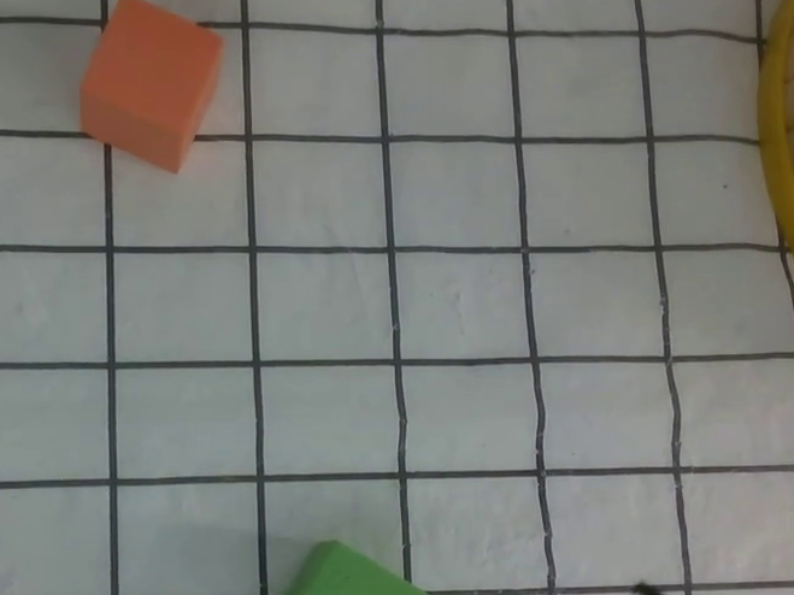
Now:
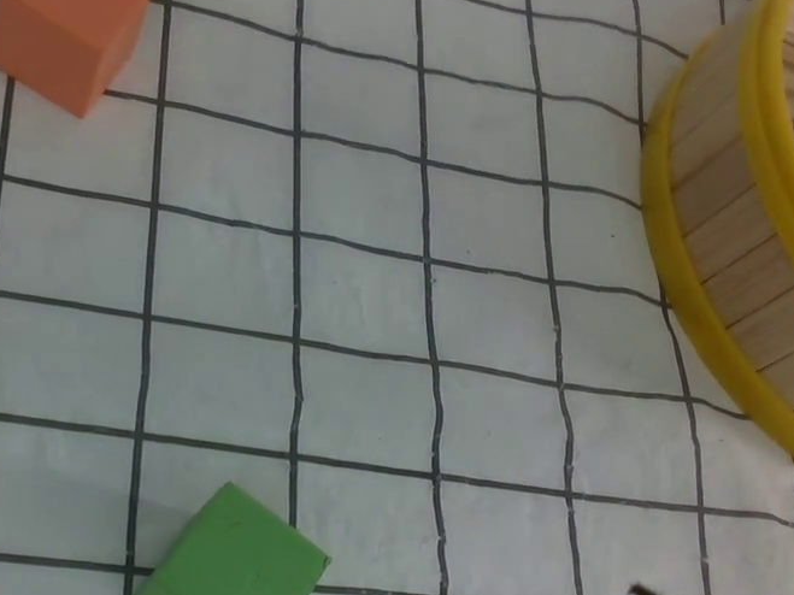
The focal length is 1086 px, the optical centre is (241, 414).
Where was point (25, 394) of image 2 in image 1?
[158, 456]
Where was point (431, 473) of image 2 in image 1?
[536, 471]
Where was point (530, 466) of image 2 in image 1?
[636, 448]
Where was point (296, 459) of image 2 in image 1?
[405, 477]
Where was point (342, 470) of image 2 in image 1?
[449, 480]
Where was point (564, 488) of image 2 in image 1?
[672, 465]
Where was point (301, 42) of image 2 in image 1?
[383, 34]
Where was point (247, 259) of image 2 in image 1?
[345, 286]
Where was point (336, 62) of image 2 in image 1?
[420, 47]
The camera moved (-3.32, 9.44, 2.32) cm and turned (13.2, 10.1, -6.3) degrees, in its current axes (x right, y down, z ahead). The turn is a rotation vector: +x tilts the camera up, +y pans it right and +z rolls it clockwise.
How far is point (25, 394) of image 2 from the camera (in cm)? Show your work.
Same point in image 1: (158, 456)
Lens distortion: small
With the camera's turn undone = (158, 456) rotated by (-13.2, -10.1, 6.3) degrees = (-65, 698)
Parallax in y = 698 - 394 = 304 px
Pixels from centre = 698 - 414 = 284 px
Depth = (focal length * move down - pixels from centre * move ahead) / parallax = (1086 * 9.44 - 284 * 2.32) / 304 = (10251.84 - 658.88) / 304 = 9592.96 / 304 = 31.6 cm
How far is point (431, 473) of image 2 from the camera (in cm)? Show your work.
Same point in image 1: (536, 471)
Lens distortion: small
With the camera's turn undone = (536, 471) rotated by (-13.2, -10.1, 6.3) degrees = (323, 746)
Parallax in y = 746 - 473 = 273 px
Pixels from centre = 746 - 414 = 332 px
Depth = (focal length * move down - pixels from centre * move ahead) / parallax = (1086 * 9.44 - 332 * 2.32) / 273 = (10251.84 - 770.24) / 273 = 9481.6 / 273 = 34.7 cm
